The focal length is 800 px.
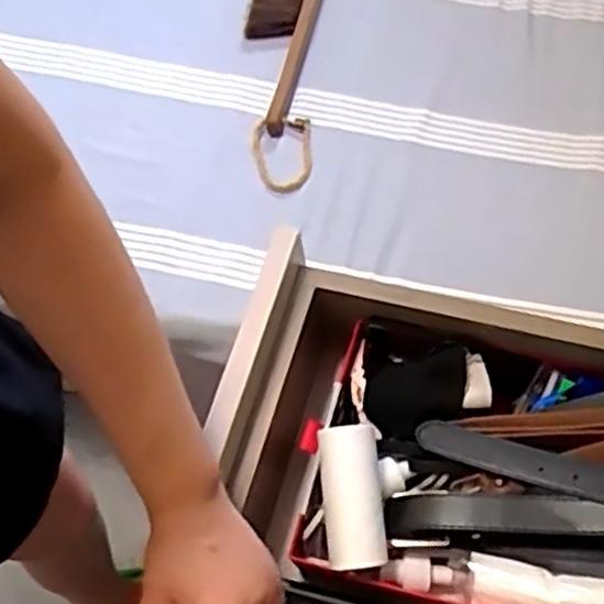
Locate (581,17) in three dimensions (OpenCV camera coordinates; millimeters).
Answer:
(346, -351, 985)

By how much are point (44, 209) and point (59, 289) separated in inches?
1.90

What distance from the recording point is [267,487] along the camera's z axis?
0.637m

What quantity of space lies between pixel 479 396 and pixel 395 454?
78 millimetres

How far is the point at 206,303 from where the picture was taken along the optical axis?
34.82 inches

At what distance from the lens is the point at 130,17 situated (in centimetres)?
110.5

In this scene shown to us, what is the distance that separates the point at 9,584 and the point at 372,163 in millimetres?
812

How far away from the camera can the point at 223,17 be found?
42.00 inches

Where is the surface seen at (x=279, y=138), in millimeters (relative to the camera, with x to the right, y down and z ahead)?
(-25, -191, 948)

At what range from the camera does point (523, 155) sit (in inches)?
36.33

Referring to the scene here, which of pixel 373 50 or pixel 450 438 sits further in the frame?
pixel 373 50

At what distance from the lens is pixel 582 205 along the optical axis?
0.889 m

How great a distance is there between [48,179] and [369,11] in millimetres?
770

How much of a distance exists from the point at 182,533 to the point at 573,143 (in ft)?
2.154

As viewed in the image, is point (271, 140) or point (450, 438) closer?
point (450, 438)

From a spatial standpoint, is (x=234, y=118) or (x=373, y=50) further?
(x=373, y=50)

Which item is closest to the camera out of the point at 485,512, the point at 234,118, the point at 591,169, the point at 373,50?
the point at 485,512

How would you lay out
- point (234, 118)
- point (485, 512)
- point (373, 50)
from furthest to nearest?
point (373, 50) > point (234, 118) > point (485, 512)

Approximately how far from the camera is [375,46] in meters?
1.084

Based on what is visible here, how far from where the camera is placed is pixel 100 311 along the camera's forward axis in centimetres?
44.1

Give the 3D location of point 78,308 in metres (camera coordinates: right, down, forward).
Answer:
(-0.121, 0.004, 0.443)

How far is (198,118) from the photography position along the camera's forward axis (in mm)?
994

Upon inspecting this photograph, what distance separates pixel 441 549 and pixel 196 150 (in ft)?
1.971
